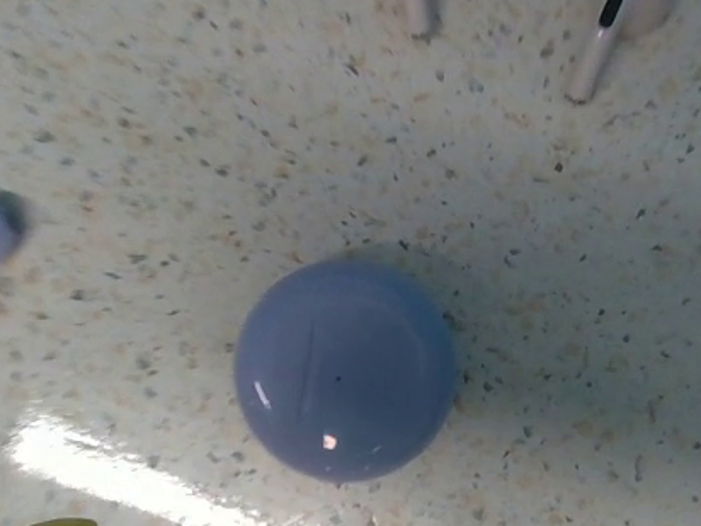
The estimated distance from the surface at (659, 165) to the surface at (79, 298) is 0.143 m.
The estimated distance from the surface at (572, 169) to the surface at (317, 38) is 0.068 m.
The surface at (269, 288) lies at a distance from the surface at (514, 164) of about 0.065 m.
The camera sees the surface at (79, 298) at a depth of 0.170 m.
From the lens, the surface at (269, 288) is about 0.162 m away.
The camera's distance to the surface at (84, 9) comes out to 0.171 m.
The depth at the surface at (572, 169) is 0.153 m.
